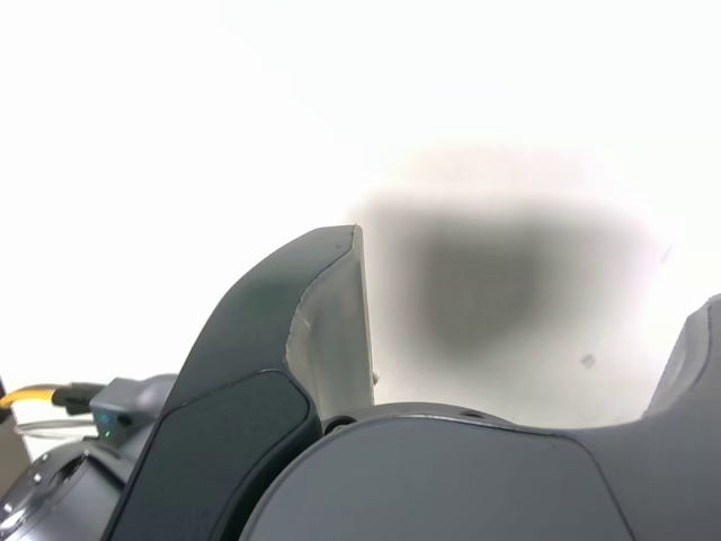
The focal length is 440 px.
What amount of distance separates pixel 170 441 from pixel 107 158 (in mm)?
249

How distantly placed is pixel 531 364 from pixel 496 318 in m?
0.040

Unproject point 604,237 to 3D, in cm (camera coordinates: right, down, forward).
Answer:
(13.3, -1.8, 23.5)

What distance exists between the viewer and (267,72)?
0.748ft

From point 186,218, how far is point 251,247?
44mm

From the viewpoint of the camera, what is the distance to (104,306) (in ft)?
1.005

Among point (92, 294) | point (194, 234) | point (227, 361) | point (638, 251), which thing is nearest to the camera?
point (227, 361)

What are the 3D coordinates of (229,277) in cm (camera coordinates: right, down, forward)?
(-8.2, 0.4, 28.1)

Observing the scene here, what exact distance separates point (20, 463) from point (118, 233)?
265 mm

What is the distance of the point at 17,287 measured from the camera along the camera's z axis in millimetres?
313

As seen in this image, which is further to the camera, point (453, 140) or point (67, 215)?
point (67, 215)

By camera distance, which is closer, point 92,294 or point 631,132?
point 631,132

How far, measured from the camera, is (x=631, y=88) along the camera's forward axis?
20.5cm

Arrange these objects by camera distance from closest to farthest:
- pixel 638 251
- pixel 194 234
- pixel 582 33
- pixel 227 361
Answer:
1. pixel 227 361
2. pixel 582 33
3. pixel 638 251
4. pixel 194 234

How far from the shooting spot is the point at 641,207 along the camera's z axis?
0.741 feet

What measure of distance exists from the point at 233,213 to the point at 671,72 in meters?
0.235

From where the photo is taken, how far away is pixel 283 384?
7.1cm

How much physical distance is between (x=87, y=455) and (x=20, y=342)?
0.474 ft

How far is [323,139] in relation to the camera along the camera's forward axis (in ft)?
0.779

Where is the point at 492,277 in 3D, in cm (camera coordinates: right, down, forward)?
(7.8, 0.4, 25.4)

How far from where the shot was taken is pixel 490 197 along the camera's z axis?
9.29 inches

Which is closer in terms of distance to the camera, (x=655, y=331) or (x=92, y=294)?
(x=655, y=331)

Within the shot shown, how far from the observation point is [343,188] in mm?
247
